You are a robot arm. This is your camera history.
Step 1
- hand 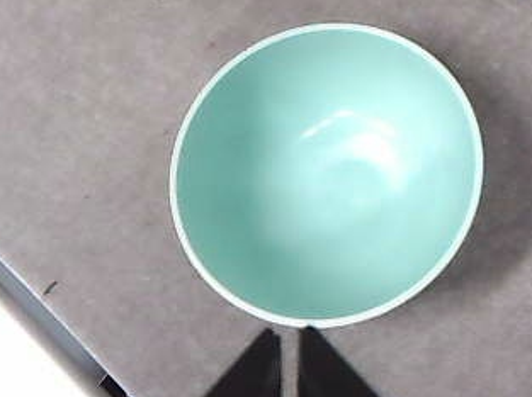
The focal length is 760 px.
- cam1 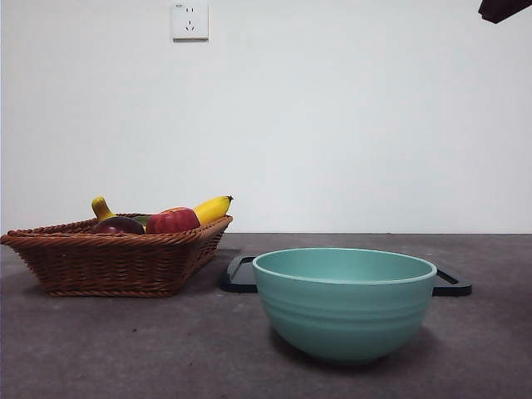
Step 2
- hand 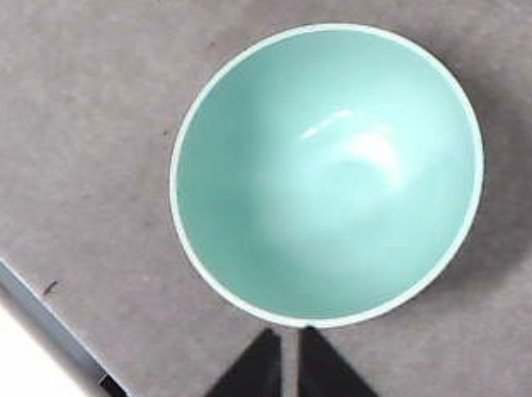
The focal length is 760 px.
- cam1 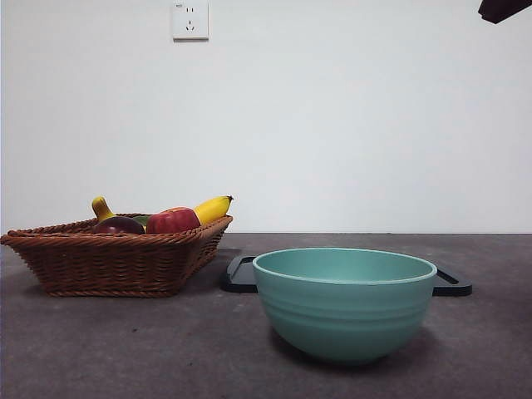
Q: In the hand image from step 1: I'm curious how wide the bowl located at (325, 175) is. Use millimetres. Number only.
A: 125
